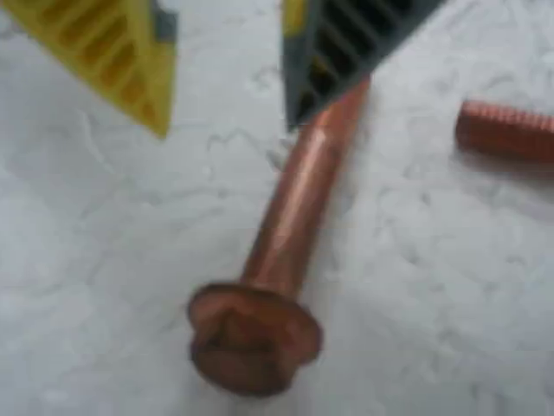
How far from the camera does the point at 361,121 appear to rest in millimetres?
140

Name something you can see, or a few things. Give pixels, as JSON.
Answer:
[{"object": "copper bolt", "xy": [286, 251]}]

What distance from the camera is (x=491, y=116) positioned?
0.133 m
